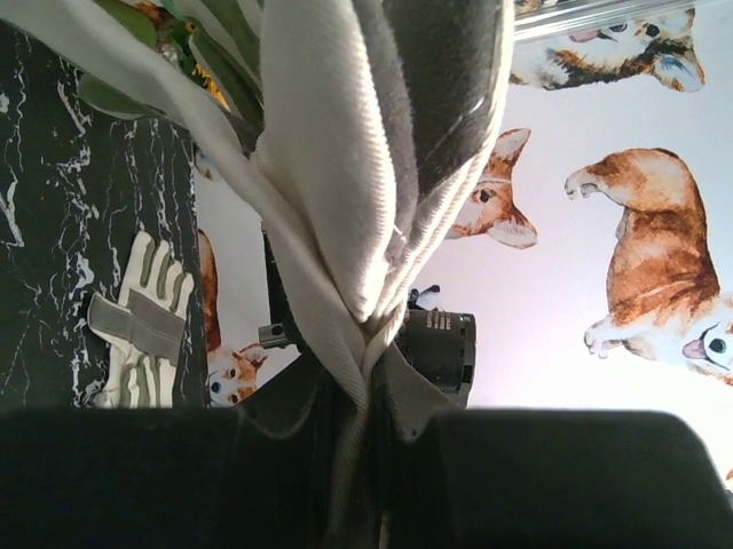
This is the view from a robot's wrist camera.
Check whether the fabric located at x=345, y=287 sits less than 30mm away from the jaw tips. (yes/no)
No.
